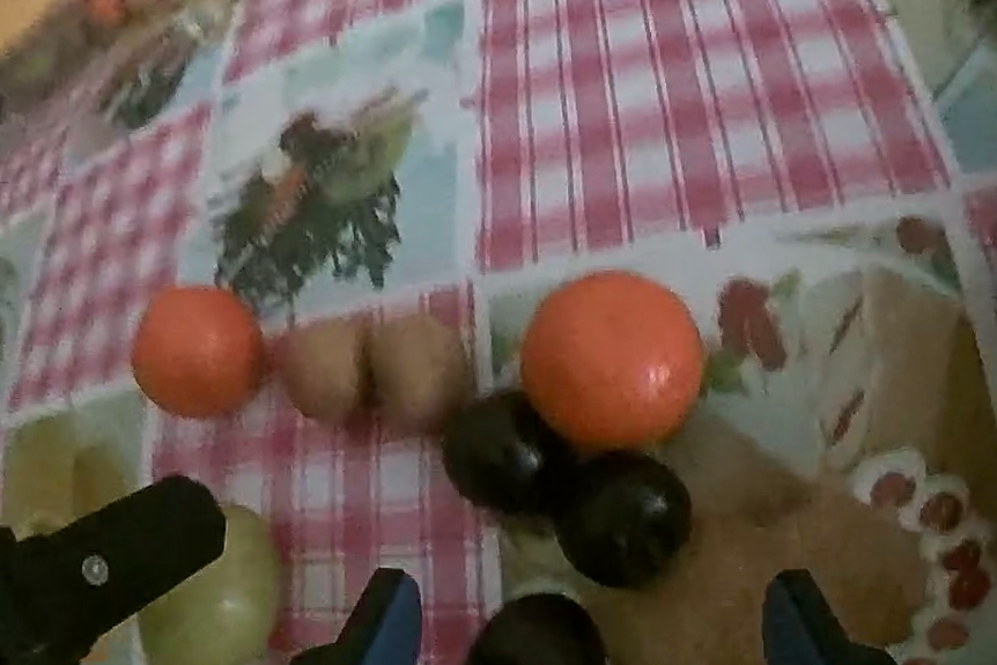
Operator: what is distance of the large orange at (611,361) to the camera
No need to be exact.
Robot: 5 inches
Operator: Does the large orange at (611,361) stretch wider than 3 inches? Yes or no?
Robot: No
